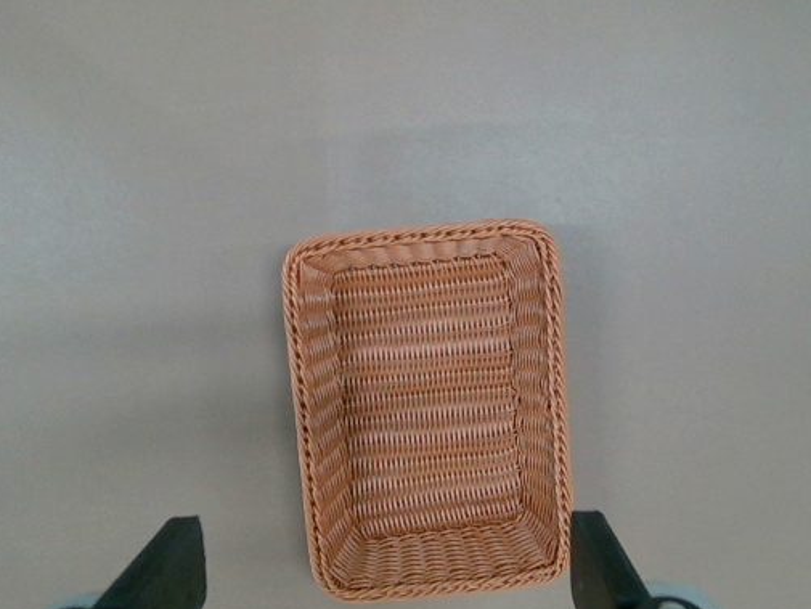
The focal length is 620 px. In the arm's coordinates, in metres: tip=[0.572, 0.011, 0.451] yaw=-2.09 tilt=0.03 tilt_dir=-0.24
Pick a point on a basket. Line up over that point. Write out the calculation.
Basket: pixel (423, 331)
Where the gripper would land: (418, 321)
Error right in the picture: about 0.003 m
Error up in the picture: about -0.010 m
Picture right, in the arm's axes = (cos(yaw), sin(yaw)) = (cos(-2.09), sin(-2.09)) = (-0.496, -0.868)
Picture up, in the arm's axes = (-sin(yaw), cos(yaw)) = (0.868, -0.496)
Move = error right * picture right + error up * picture up = 0.003 * (-0.496, -0.868) + (-0.010) * (0.868, -0.496) = (-0.010, 0.002) m
New position = tip + move = (0.572, 0.011) + (-0.010, 0.002) = (0.562, 0.013) m
Distance to move = sqrt((-0.010)^2 + 0.002^2) = 0.010 m
Lined up already (within 0.02 m)? 0.010 < 0.02, so yes
